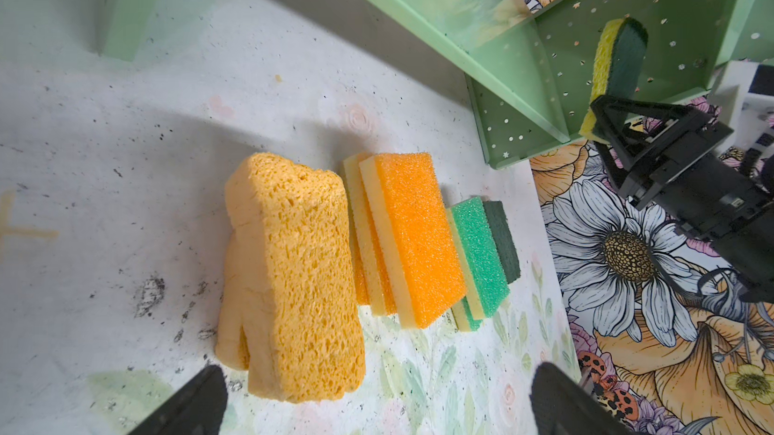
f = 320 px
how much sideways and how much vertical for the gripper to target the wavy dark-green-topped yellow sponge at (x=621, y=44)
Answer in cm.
Right by 25 cm, up by 8 cm
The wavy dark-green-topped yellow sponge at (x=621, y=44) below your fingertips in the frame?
No
